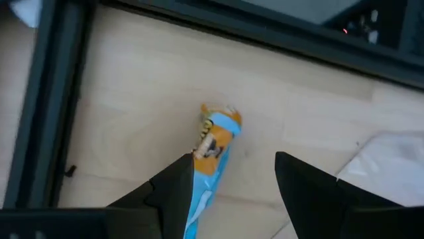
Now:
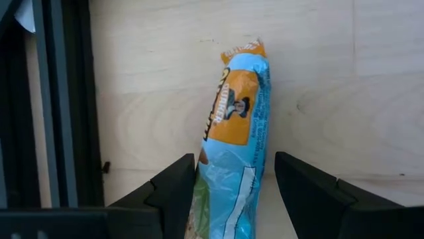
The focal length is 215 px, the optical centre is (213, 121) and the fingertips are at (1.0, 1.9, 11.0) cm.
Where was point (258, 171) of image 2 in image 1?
[213, 193]
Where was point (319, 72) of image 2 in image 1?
[261, 134]
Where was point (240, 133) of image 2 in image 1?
[211, 167]
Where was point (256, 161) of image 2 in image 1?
[213, 187]
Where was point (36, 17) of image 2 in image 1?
[44, 17]
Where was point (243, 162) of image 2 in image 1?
[207, 186]
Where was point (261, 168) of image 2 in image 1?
[215, 192]
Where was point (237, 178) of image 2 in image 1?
[199, 197]
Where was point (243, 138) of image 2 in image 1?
[212, 171]
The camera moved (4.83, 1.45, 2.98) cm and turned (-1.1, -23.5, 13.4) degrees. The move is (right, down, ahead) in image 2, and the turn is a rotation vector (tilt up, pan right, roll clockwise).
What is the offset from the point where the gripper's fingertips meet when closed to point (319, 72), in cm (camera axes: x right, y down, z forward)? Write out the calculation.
Same point in image 1: (261, 134)
Lens distortion: small
Corrected for the turn = (261, 134) rotated by (1.1, 23.5, -13.4) degrees = (370, 106)
Shift in x = 370 - 319 = 51 px
Pixels from centre = 370 - 213 = 157 px
Depth = (focal length * move right - pixels from centre * move ahead) / shift = (215 * 4.83 - 157 * 2.98) / 51 = (1038.45 - 467.86) / 51 = 570.59 / 51 = 11.2 cm
Right of the camera = (x - centre x) * depth / focal length = (319 - 213) * 11.2 / 215 = 5.5 cm
Down from the camera = (y - centre y) * depth / focal length = (72 - 121) * 11.2 / 215 = -2.6 cm
Offset = (right, down, depth) - fingertips = (5.5, -2.6, 11.2) - (1.0, 1.9, 11.0) = (4.5, -4.5, 0.2) cm
If I closed now, would that point be between the fingertips? no
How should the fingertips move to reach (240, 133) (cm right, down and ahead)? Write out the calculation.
Same point in image 1: (211, 167)
Lens distortion: small
Corrected for the turn = (211, 167) rotated by (1.1, 23.5, -13.4) degrees = (315, 155)
Shift in x = 315 - 240 = 75 px
Pixels from centre = 315 - 213 = 102 px
Depth = (focal length * move right - pixels from centre * move ahead) / shift = (215 * 4.83 - 102 * 2.98) / 75 = (1038.45 - 303.96) / 75 = 734.49 / 75 = 9.8 cm
Right of the camera = (x - centre x) * depth / focal length = (240 - 213) * 9.8 / 215 = 1.2 cm
Down from the camera = (y - centre y) * depth / focal length = (133 - 121) * 9.8 / 215 = 0.5 cm
Offset = (right, down, depth) - fingertips = (1.2, 0.5, 9.8) - (1.0, 1.9, 11.0) = (0.2, -1.4, -1.2) cm
If I closed now, would that point be between the fingertips? maybe
